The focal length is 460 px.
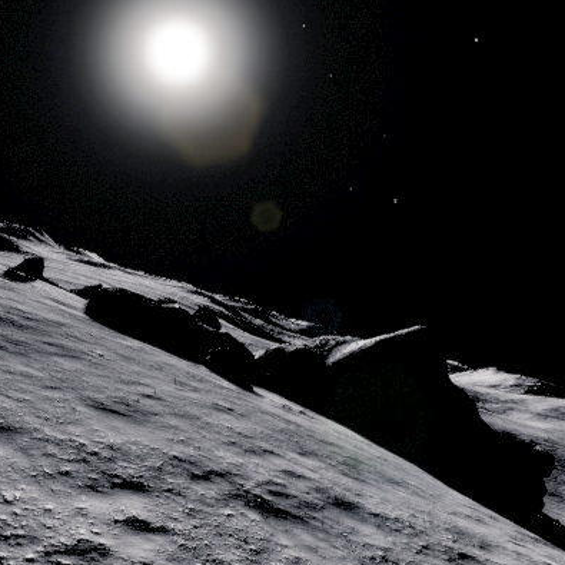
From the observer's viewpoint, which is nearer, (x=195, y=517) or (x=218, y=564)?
(x=218, y=564)

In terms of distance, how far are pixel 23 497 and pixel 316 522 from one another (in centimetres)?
425

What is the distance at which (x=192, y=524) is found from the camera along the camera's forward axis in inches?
240

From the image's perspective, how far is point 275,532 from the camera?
6.61 m

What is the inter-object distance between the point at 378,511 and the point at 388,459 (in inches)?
261

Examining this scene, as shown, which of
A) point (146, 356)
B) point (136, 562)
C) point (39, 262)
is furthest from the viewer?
point (39, 262)

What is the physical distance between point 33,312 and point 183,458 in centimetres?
1213

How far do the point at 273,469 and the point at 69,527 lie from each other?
4600 mm

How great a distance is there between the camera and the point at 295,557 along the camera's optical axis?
6.11 meters

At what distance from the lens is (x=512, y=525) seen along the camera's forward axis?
12.7m

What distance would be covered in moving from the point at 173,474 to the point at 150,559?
2.39 metres

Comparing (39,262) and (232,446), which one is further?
(39,262)

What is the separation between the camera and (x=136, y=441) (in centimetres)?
823

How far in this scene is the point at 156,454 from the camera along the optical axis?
796cm

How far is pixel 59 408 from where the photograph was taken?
865 cm

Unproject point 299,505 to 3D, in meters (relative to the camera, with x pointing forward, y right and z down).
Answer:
(7.86, 0.30, 3.75)

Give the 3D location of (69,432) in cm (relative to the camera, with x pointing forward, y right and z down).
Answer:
(768, -348, 247)

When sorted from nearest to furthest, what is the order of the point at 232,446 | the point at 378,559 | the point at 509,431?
the point at 378,559, the point at 232,446, the point at 509,431

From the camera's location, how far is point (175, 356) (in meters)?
19.6

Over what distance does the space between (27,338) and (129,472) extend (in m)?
8.04

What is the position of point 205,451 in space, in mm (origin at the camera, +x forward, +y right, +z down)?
(8851, -1454, 3206)

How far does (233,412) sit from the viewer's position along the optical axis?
12.7 meters

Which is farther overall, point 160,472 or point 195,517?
point 160,472
